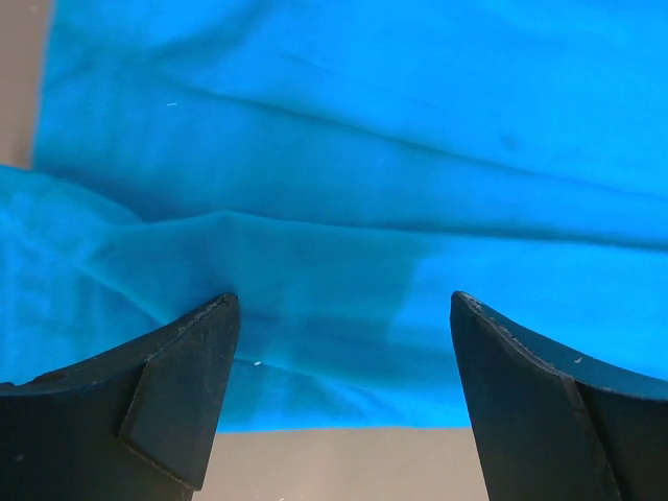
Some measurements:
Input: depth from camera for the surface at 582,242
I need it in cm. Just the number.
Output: 18.7
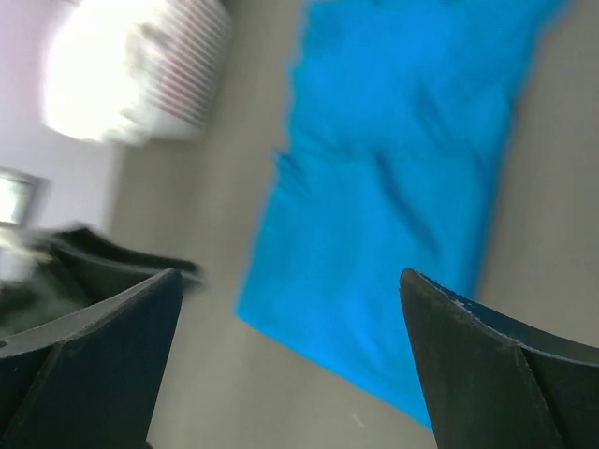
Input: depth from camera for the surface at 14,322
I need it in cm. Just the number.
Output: 27.4
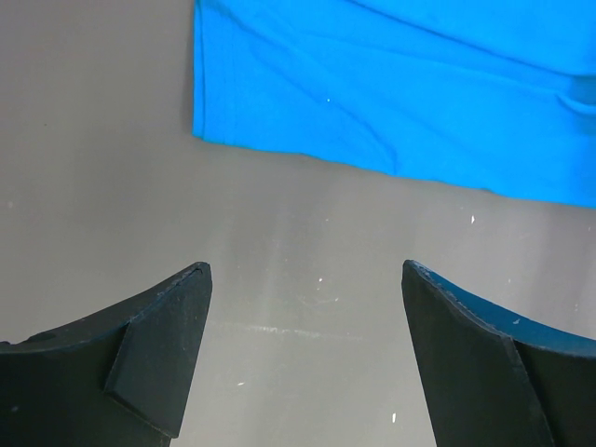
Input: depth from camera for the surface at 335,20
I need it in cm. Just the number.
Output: 26.1
